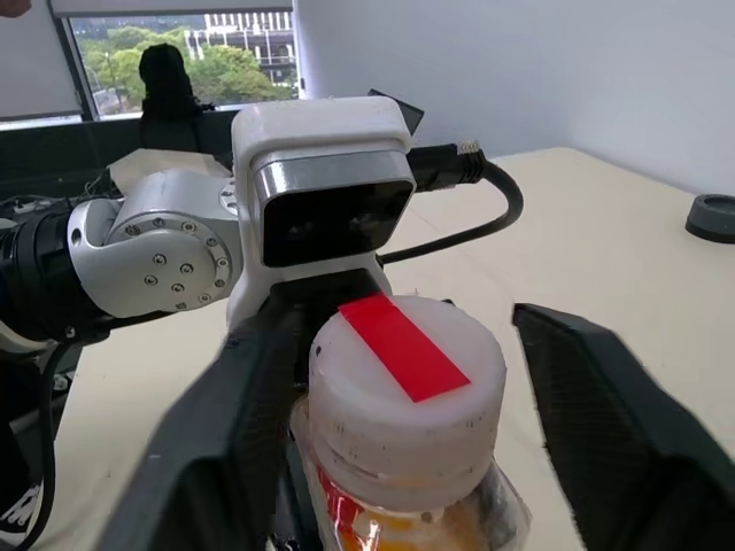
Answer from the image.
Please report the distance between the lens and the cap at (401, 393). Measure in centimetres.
8 cm
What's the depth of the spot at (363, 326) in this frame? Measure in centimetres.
10 cm
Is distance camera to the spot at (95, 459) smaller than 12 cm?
nope
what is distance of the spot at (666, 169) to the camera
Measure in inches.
27 in
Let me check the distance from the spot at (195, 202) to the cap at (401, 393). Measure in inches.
6 in
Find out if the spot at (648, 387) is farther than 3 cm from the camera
yep
